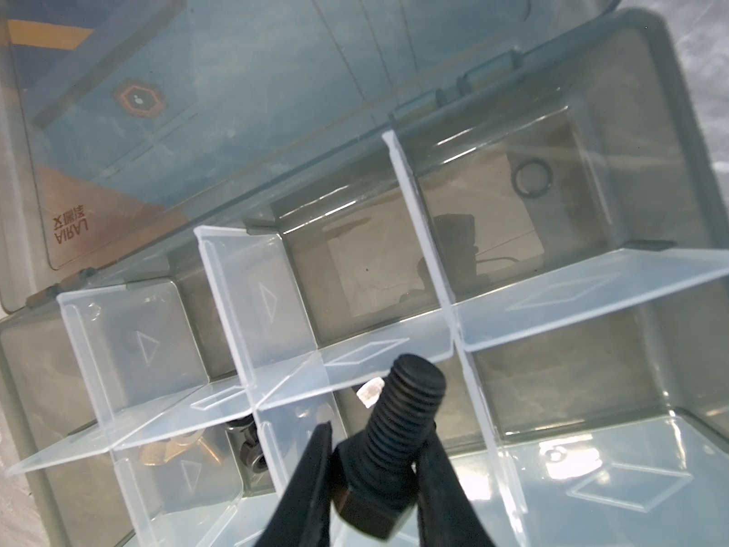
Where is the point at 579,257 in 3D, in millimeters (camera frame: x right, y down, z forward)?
(91, -6, 126)

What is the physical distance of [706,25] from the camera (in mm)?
107

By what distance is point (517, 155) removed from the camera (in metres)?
0.127

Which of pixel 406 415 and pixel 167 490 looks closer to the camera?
pixel 406 415

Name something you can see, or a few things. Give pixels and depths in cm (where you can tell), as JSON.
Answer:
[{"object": "black screw", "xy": [402, 416], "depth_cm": 7.5}, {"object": "organiser box", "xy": [657, 141]}]

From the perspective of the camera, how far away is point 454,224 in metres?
0.137

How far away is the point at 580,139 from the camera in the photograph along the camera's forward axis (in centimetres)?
12.0

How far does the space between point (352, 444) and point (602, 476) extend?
94mm

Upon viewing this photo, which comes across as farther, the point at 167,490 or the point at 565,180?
the point at 167,490

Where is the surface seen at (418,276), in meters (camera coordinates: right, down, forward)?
(0.025, 0.001, 0.144)

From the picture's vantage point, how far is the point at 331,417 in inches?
6.01

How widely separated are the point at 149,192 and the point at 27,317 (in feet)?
0.261

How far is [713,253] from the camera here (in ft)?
0.255

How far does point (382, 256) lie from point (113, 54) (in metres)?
0.191

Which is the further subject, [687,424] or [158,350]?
[158,350]

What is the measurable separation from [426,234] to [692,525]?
105 millimetres

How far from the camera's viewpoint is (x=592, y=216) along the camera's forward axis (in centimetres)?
12.2

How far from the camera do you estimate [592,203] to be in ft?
0.399
